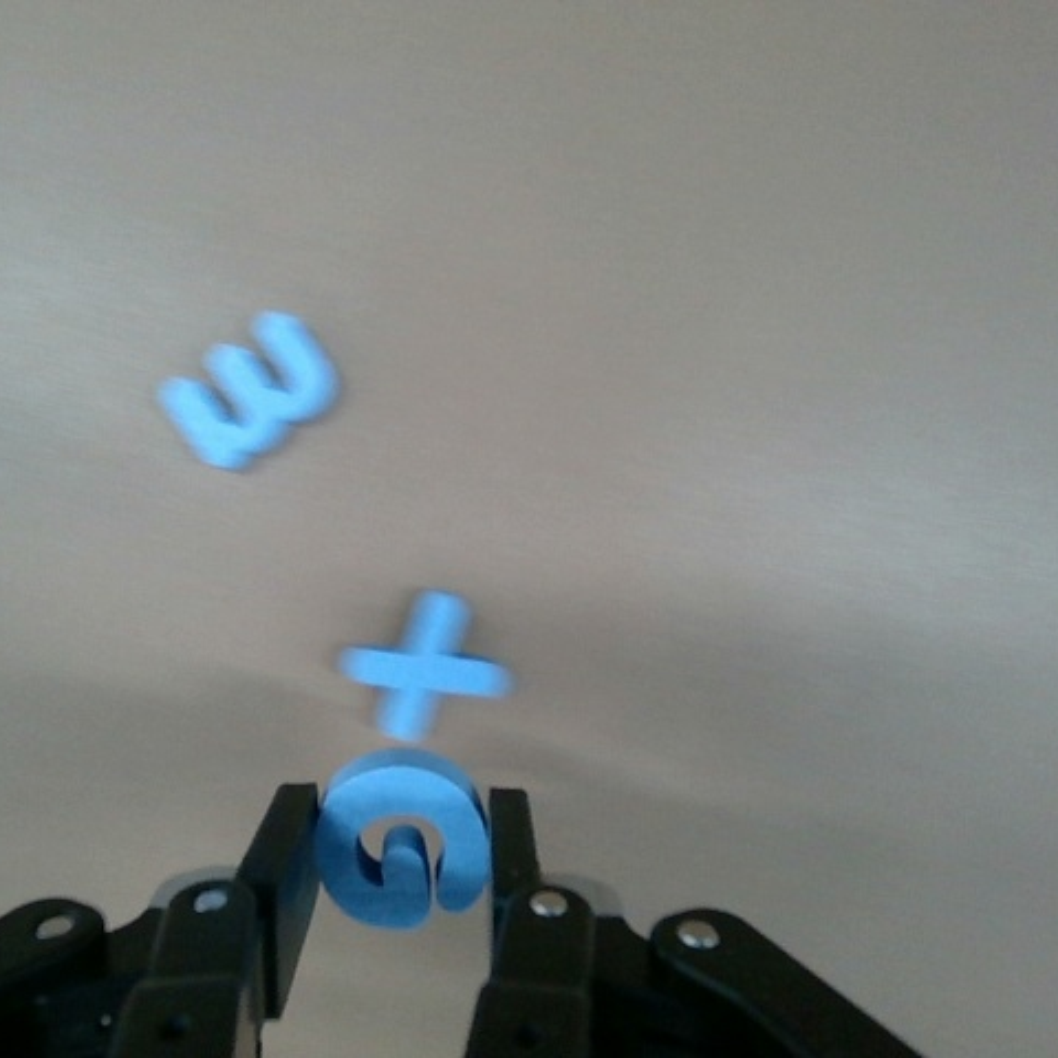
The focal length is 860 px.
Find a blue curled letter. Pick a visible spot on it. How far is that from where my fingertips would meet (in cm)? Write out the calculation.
Where the fingertips would meet: pixel (400, 861), depth ≈ 16.4 cm
Blue curled letter: pixel (386, 783), depth ≈ 15.1 cm
Forward = object depth - fingertip depth = 15.1 - 16.4 = -1.3 cm
Right of the fingertips ≈ -0.2 cm
Down from the fingertips ≈ -1.9 cm
Total distance = √(forward² + right² + down²) = √((-1.3)² + (-0.2)² + (-1.9)²) = 2.3 cm
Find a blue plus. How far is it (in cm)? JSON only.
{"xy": [426, 671], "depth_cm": 21.0}
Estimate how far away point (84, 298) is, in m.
0.208
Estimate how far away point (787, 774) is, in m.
0.225
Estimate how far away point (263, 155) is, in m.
0.209
